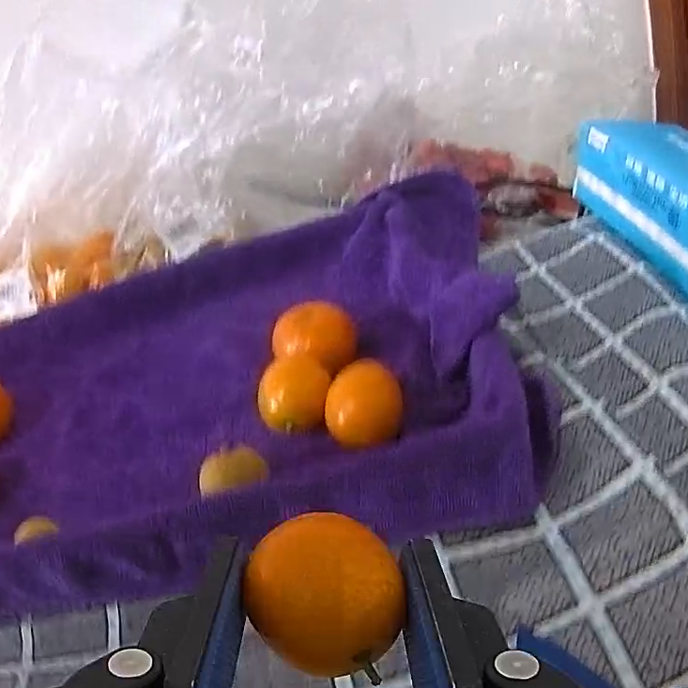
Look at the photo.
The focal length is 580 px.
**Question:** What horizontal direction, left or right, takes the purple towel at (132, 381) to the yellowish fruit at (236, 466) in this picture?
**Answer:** right

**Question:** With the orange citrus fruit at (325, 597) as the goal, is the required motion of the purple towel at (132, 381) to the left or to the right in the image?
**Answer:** right

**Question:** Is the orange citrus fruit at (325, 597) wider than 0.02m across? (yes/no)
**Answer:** Yes

